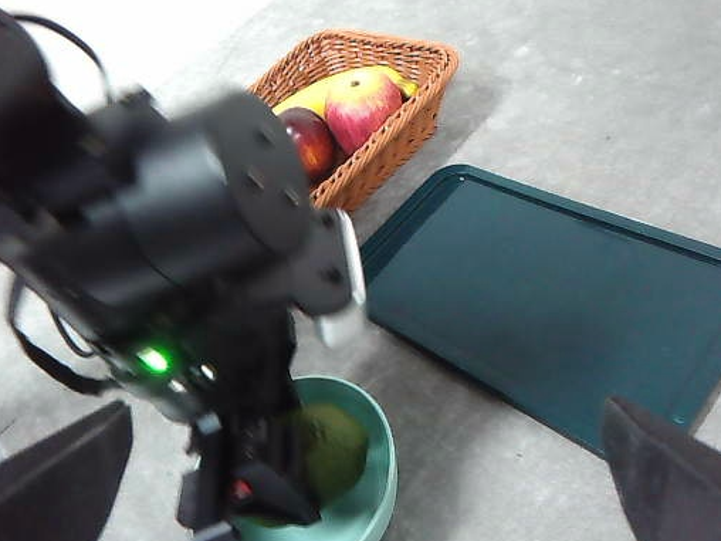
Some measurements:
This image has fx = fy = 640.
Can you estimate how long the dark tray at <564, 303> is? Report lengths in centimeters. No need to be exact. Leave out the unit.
26
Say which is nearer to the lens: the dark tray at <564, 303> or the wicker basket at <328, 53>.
dark tray
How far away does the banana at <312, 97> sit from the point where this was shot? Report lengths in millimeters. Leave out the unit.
612
